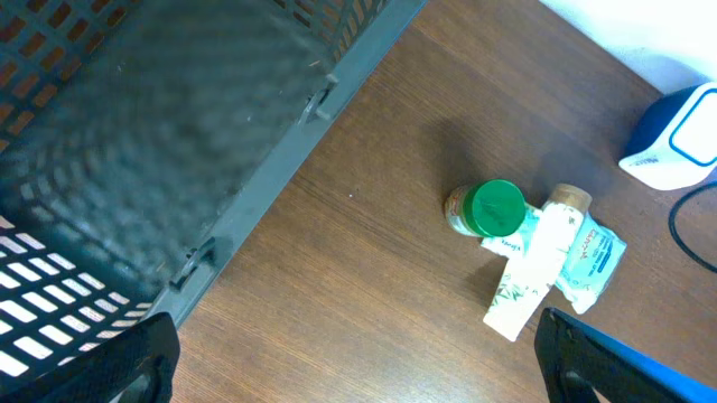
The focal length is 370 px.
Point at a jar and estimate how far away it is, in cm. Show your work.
Position in the image: (484, 207)
Edge pixels: (446, 218), (525, 203)
Span in pixels = sqrt((525 - 446)**2 + (218 - 203)**2) = 80 px
Real span ~ 9.6 cm
Depth = focal length * real span / span in pixels = 370 * 9.6 / 80 = 44.4 cm
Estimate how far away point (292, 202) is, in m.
0.453
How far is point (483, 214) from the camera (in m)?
0.405
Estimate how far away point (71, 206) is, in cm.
38.9
